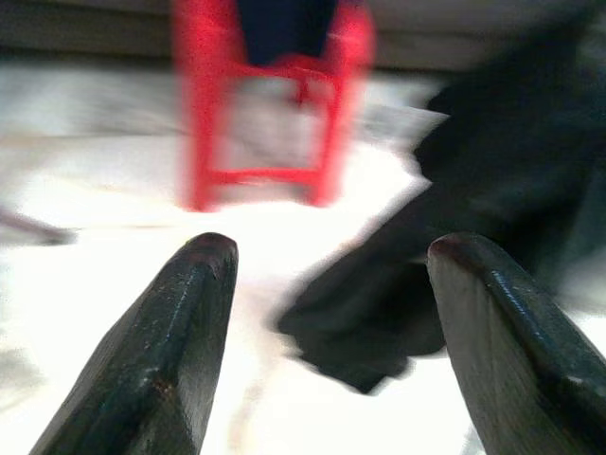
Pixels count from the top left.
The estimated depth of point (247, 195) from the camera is 888 mm.
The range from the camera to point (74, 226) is 775 mm.
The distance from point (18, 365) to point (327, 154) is 667 mm.
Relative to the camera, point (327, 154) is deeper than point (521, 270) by 711 mm.
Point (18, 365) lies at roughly 636 mm from the camera.
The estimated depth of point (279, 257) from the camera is 826 mm.
